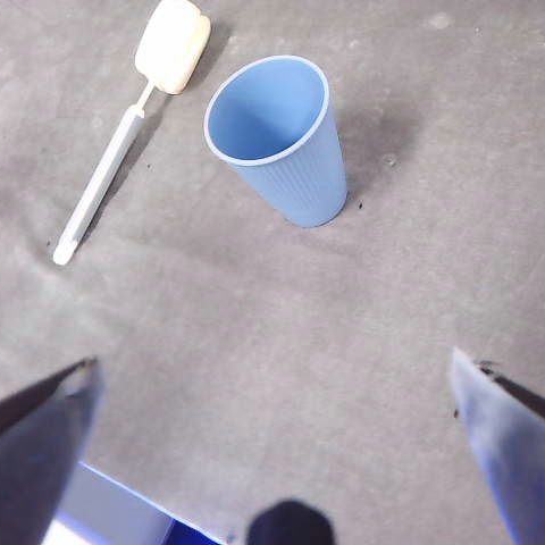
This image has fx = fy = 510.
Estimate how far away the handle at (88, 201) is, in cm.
48.4
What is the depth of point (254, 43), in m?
0.498
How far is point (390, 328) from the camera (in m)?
0.349
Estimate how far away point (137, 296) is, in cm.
43.0
